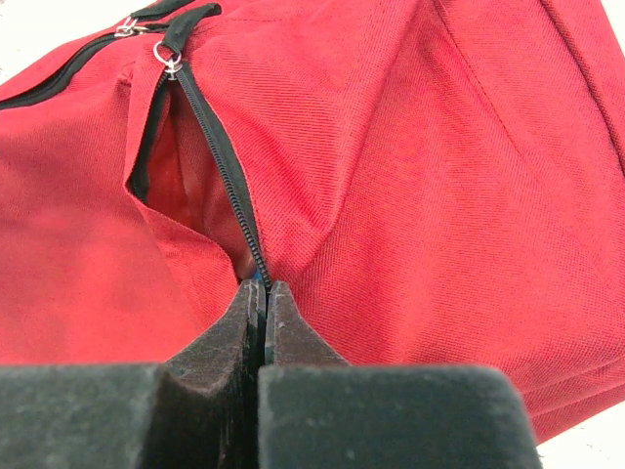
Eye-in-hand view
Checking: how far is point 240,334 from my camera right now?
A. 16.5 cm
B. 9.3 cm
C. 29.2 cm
B.
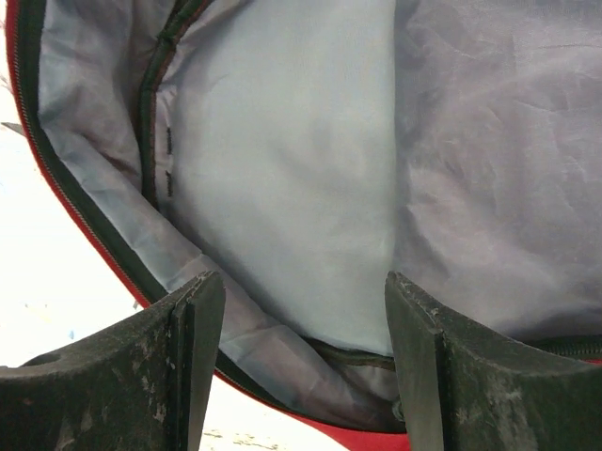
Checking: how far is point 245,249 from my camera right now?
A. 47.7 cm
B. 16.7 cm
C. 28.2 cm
C.
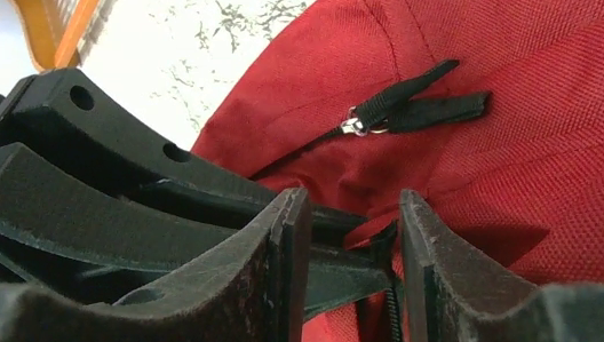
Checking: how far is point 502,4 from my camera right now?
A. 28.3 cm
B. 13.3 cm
B.
